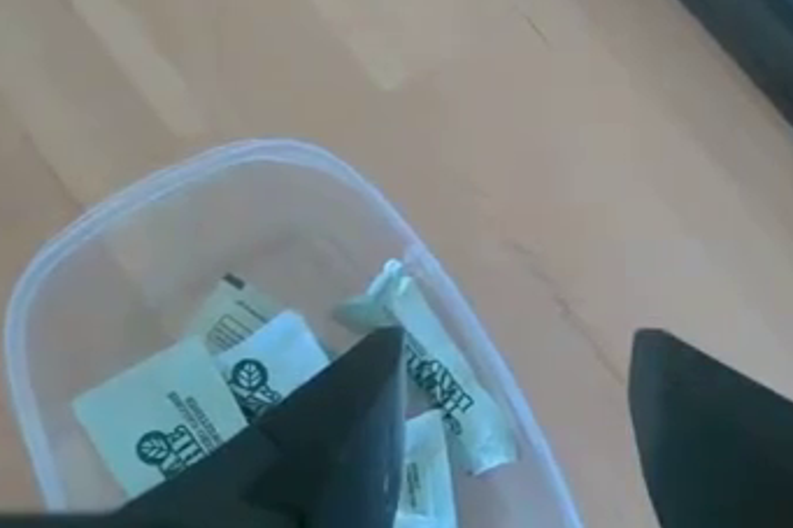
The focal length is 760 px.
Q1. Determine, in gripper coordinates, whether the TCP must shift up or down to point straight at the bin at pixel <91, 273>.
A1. Down.

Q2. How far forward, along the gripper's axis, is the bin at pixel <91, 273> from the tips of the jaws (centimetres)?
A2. 10.1 centimeters.

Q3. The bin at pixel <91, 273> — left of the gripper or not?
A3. Yes.

